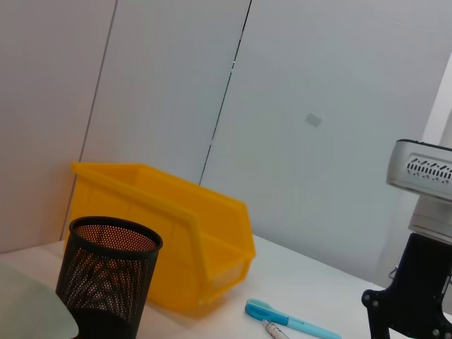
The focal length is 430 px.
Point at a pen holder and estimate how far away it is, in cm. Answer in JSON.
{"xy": [111, 252], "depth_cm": 34.4}
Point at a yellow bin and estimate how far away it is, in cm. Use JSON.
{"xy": [224, 252], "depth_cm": 57.9}
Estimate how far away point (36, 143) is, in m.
0.504
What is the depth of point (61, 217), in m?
0.584
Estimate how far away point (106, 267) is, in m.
0.350
